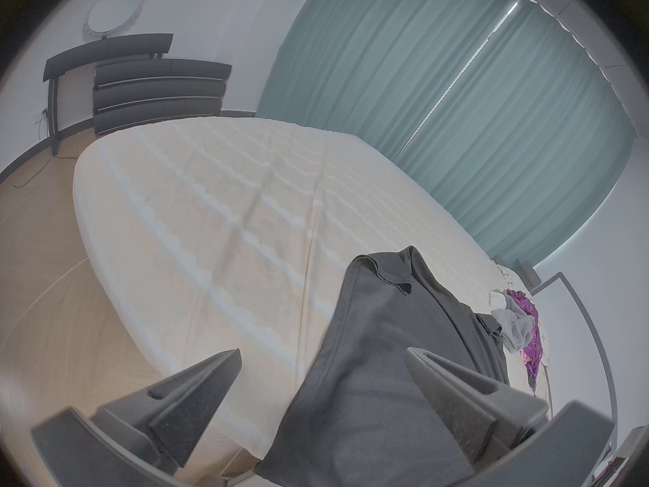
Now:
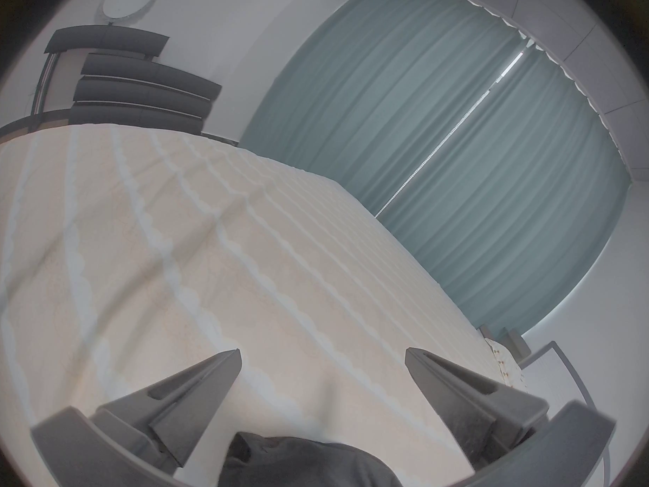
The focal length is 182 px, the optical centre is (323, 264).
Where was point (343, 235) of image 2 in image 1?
[374, 174]
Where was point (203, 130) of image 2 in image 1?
[222, 108]
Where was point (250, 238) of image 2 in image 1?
[336, 174]
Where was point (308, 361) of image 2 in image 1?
[375, 215]
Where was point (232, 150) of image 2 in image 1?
[290, 125]
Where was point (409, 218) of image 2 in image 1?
[423, 160]
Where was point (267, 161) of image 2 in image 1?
[311, 129]
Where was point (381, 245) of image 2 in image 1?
[399, 181]
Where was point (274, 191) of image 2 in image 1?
[329, 150]
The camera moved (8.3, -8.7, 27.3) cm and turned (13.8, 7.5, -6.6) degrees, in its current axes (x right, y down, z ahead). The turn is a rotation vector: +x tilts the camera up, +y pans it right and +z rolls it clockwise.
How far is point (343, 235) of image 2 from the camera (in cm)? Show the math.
Same point in image 1: (374, 174)
Lens distortion: too large to triangulate
Depth ≈ 44.2 cm
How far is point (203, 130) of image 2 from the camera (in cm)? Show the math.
Same point in image 1: (222, 108)
Lens distortion: too large to triangulate
Depth ≈ 129.0 cm
